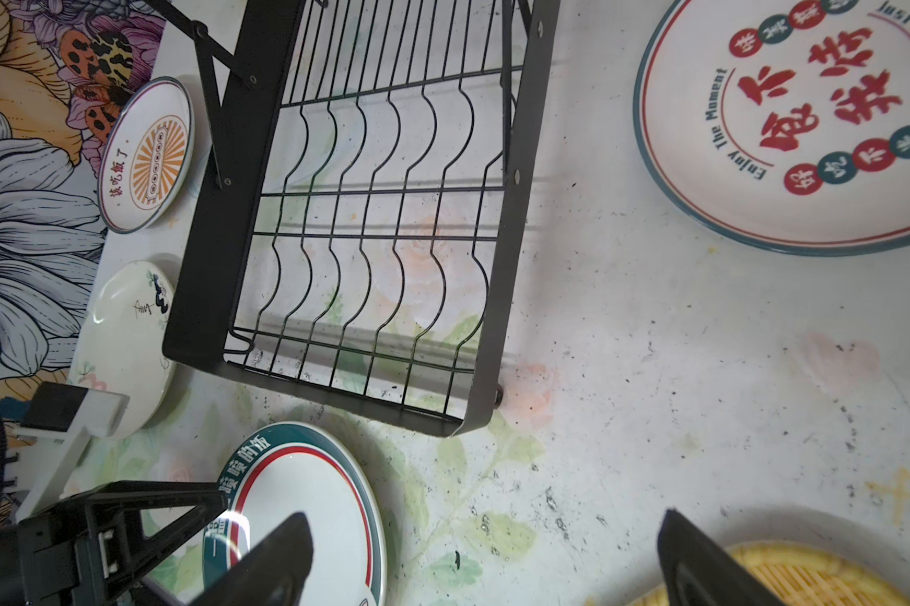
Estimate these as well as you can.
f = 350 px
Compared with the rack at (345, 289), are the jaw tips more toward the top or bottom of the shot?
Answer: Bottom
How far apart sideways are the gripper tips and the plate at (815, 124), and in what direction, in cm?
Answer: Right: 19.9 cm
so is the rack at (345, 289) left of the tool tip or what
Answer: Yep
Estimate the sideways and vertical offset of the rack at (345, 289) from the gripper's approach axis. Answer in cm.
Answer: Left: 12.3 cm; down: 2.6 cm
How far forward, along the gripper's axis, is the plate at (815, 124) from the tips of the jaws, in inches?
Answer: 6.8 in
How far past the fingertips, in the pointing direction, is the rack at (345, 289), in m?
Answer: 0.243 m
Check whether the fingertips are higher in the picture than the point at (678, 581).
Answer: Yep
